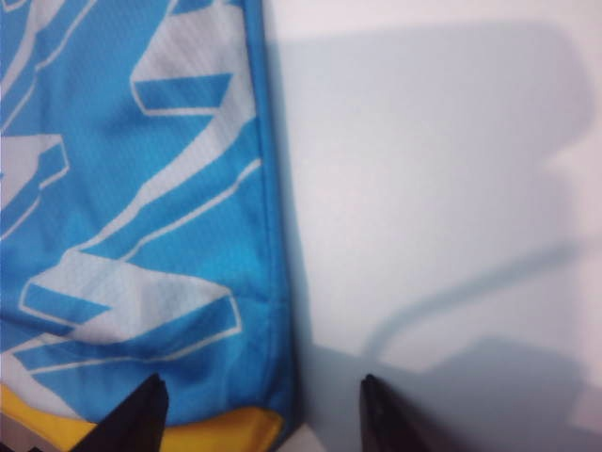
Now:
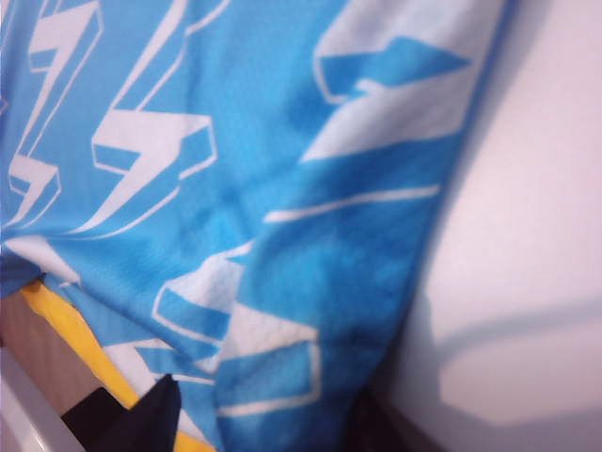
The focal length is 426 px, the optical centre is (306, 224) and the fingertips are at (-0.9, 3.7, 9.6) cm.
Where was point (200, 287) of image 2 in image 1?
[58, 277]
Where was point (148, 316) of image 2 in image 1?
[15, 310]
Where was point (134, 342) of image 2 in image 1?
[12, 348]
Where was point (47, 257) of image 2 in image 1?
out of view
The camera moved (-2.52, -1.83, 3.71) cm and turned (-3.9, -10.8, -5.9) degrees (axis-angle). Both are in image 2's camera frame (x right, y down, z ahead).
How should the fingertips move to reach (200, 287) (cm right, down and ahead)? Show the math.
In image 1: (58, 277)
Lens distortion: small
Corrected for the turn = (58, 277) rotated by (3.9, 10.8, 5.9) degrees = (154, 225)
Disparity in y = 225 - 287 = -62 px
Pixels from centre = 225 - 224 = 1 px
Depth = (focal length * move down - pixels from centre * move ahead) / disparity = (426 * (-1.83) - 1 * 3.71) / (-62) = (-779.58 - 3.71) / (-62) = -783.29 / (-62) = 12.6 cm
Right of the camera = (x - centre x) * depth / focal length = (200 - 306) * 12.6 / 426 = -3.1 cm
Down from the camera = (y - centre y) * depth / focal length = (287 - 224) * 12.6 / 426 = 1.9 cm
Offset = (right, down, depth) - fingertips = (-3.1, 1.9, 12.6) - (-0.9, 3.7, 9.6) = (-2.2, -1.8, 3.0) cm
Is that point where the fingertips would close? no
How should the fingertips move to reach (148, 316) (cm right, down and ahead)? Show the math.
In image 1: (15, 310)
Lens distortion: small
Corrected for the turn = (15, 310) rotated by (3.9, 10.8, 5.9) degrees = (117, 250)
Disparity in y = 250 - 316 = -66 px
Pixels from centre = 250 - 224 = 26 px
Depth = (focal length * move down - pixels from centre * move ahead) / disparity = (426 * (-1.83) - 26 * 3.71) / (-66) = (-779.58 - 96.46) / (-66) = -876.04 / (-66) = 13.3 cm
Right of the camera = (x - centre x) * depth / focal length = (148 - 306) * 13.3 / 426 = -4.9 cm
Down from the camera = (y - centre y) * depth / focal length = (316 - 224) * 13.3 / 426 = 2.9 cm
Offset = (right, down, depth) - fingertips = (-4.9, 2.9, 13.3) - (-0.9, 3.7, 9.6) = (-4.0, -0.8, 3.7) cm
Is that point where the fingertips would close? no
